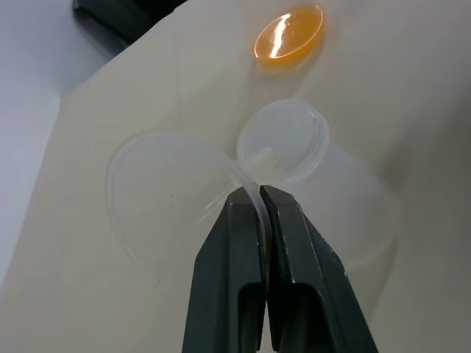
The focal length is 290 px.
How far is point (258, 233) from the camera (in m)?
0.07
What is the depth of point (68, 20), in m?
0.83
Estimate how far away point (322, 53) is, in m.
0.29
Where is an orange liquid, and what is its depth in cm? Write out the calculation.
Location: (288, 35)
Opposite edges: (256, 58), (324, 19)
Size in the image = sqrt((324 - 256)^2 + (58 - 19)^2) = 78 px
Physical size ≈ 8.1 cm
Distance = focal length * physical size / size in the image = 290 * 8.1 / 78 = 30.1 cm
